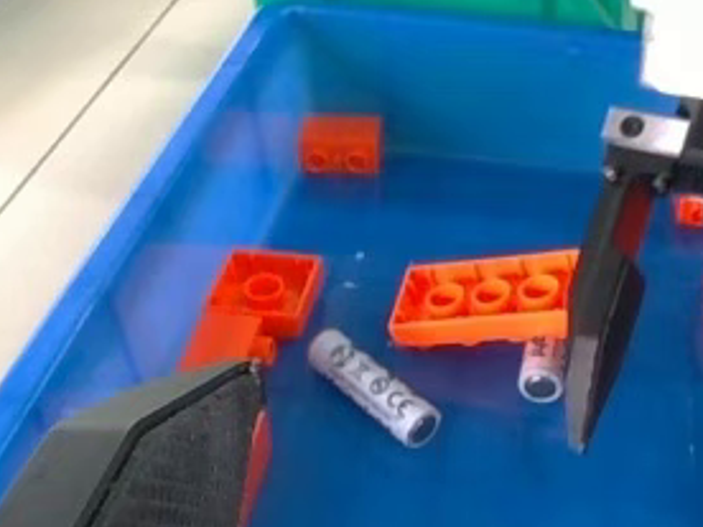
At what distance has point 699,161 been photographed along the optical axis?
0.232m

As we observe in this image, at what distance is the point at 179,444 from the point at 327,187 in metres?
0.315

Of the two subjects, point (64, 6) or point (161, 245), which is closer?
point (161, 245)

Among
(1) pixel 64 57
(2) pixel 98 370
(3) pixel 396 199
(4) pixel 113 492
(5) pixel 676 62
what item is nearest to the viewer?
(4) pixel 113 492

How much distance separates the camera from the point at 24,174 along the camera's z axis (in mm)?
430

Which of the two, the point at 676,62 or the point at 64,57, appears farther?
the point at 64,57

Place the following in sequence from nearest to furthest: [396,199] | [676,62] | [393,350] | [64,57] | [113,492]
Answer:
[113,492]
[676,62]
[393,350]
[396,199]
[64,57]

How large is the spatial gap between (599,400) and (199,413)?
203 millimetres

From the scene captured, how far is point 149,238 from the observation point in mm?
288

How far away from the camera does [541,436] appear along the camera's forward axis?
0.289 metres

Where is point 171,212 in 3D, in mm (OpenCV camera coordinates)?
(-51, -14, 302)

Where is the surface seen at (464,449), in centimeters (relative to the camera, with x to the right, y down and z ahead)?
(3.2, 5.4, 28.8)

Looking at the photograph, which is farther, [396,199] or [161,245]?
[396,199]

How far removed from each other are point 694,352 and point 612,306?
0.235 feet

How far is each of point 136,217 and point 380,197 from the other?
0.122 meters

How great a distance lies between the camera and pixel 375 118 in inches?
15.79

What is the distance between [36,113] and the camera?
1.536ft

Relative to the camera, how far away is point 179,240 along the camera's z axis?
309mm

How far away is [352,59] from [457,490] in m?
0.187

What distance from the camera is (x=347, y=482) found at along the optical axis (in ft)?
0.926

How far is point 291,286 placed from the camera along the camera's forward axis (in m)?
0.336

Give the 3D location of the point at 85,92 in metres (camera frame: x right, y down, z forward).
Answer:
(-0.118, -0.076, 0.481)
